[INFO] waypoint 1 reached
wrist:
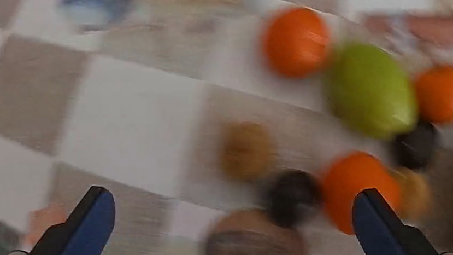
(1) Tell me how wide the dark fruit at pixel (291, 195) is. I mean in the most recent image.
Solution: Approximately 2.7 cm
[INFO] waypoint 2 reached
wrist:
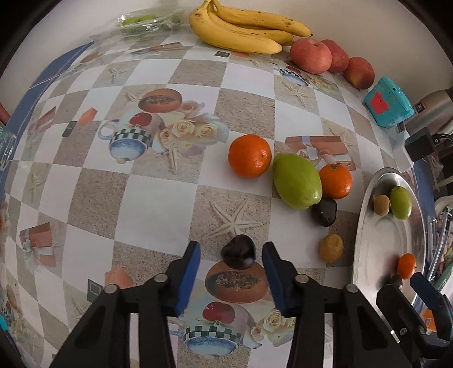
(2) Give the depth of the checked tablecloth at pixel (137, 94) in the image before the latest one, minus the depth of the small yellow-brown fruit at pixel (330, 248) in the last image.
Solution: 4.0 cm
